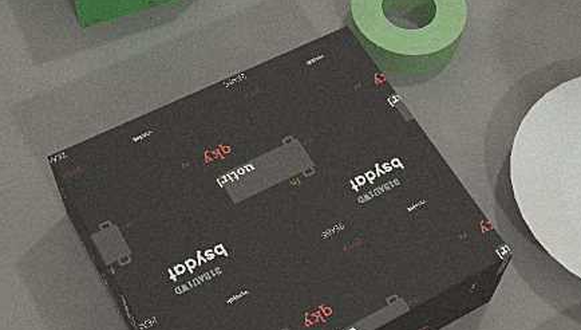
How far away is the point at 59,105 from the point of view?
1.926 feet

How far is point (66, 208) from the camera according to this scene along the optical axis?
0.542m

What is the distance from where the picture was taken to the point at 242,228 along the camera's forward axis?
0.486 m

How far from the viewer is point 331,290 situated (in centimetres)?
47.2

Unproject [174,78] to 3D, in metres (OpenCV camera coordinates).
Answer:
(-0.065, -0.049, 0.598)

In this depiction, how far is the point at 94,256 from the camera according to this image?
0.515 metres

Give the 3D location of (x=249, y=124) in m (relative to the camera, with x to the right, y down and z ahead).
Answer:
(-0.020, -0.020, 0.516)

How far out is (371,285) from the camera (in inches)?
18.64

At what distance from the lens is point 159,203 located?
0.492m

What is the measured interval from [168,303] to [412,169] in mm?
134

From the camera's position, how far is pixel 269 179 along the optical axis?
0.500 metres

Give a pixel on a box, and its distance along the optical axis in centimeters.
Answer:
[277,235], 48.5 centimeters
